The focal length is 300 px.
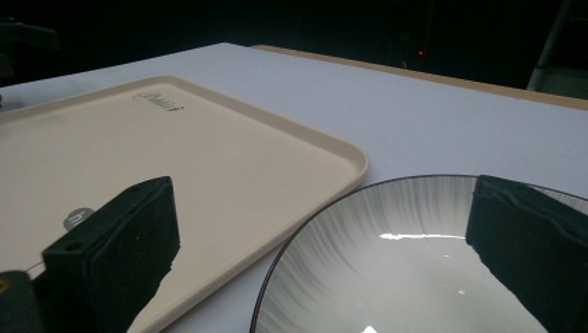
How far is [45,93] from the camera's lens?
44.7cm

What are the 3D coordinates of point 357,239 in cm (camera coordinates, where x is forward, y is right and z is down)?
(15.4, 3.3, 3.7)

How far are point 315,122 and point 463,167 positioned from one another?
0.143 metres

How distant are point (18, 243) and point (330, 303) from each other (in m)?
0.192

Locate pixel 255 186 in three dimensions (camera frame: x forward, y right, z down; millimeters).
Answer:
(218, -27, 15)

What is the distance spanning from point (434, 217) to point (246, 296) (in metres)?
0.108

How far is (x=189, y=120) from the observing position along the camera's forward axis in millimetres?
327

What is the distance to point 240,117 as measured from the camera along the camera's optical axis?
325 millimetres

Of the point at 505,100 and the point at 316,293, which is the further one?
the point at 505,100

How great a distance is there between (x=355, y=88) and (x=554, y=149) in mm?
218

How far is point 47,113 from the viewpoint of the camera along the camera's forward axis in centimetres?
36.9

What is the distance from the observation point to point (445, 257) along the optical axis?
0.517 ft

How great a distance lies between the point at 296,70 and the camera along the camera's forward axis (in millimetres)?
481

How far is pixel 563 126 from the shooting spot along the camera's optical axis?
0.275 metres

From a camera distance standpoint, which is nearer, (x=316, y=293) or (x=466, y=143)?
(x=316, y=293)

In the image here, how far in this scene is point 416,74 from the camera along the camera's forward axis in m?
0.489

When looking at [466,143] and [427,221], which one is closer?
[427,221]
